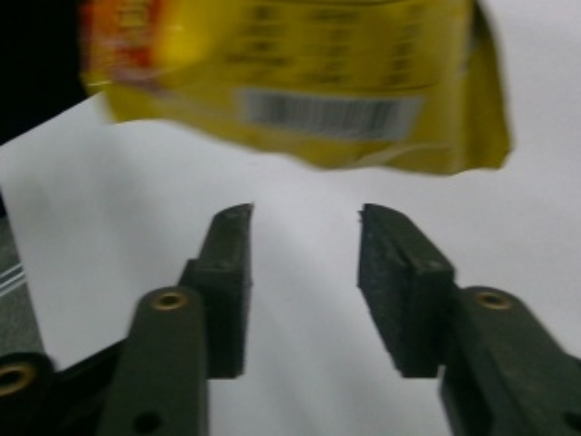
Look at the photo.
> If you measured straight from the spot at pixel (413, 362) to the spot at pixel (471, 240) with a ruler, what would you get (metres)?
0.142 meters
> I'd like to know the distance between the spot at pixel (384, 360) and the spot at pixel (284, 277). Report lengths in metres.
0.064 meters
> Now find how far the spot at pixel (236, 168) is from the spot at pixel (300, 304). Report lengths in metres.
0.110 meters
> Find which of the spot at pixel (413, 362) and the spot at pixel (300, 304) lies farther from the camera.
the spot at pixel (300, 304)
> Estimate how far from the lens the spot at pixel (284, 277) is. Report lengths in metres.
0.209 meters
